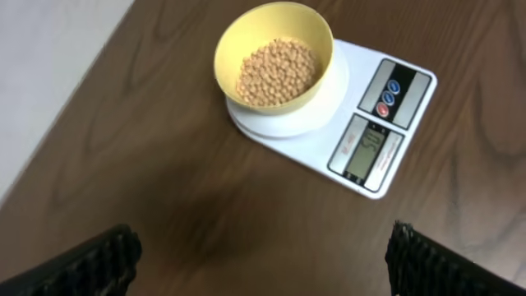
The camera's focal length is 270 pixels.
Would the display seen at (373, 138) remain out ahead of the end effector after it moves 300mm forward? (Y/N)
N

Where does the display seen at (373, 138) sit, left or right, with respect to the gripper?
Right

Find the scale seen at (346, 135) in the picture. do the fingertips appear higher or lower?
Lower

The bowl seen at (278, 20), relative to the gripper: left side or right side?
Right

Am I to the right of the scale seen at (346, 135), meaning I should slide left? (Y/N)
N

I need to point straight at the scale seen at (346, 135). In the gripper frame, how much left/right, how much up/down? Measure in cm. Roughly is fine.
Right: 9cm and down: 4cm

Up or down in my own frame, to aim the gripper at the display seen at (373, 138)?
Down

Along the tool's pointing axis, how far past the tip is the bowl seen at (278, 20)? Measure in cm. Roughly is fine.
25cm

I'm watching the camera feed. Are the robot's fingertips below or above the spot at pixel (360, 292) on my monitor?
Above

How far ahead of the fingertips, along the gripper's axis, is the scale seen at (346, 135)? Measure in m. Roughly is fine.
0.19m

